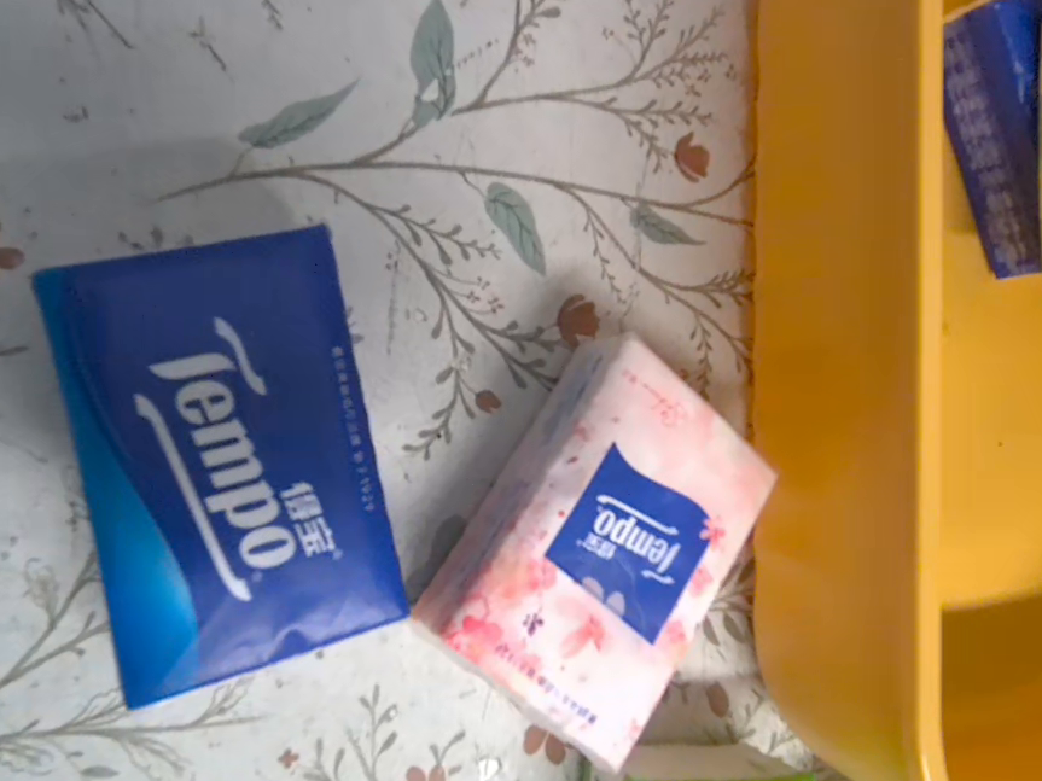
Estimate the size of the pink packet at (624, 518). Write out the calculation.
Physical size ~ 7.2 cm
Edges: (511, 696), (701, 399)
Size in pixels = sqrt((701 - 511)**2 + (696 - 399)**2) = 353 px
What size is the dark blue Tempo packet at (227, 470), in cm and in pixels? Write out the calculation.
Physical size ~ 7.1 cm
Edges: (179, 250), (270, 663)
Size in pixels = sqrt((270 - 179)**2 + (663 - 250)**2) = 423 px
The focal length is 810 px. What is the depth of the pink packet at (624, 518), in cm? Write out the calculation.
Distance = focal length * physical size / size in pixels = 810 * 7.2 / 353 = 16.5 cm
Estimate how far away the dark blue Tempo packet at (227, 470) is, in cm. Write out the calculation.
Distance = focal length * physical size / size in pixels = 810 * 7.1 / 423 = 13.6 cm
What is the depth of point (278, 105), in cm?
17.5
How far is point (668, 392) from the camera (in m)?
0.177
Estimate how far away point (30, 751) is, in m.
0.158
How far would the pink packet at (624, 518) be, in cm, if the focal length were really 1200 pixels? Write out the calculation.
Distance = focal length * physical size / size in pixels = 1200 * 7.2 / 353 = 24.5 cm
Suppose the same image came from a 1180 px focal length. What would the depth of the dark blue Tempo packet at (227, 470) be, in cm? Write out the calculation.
Distance = focal length * physical size / size in pixels = 1180 * 7.1 / 423 = 19.8 cm
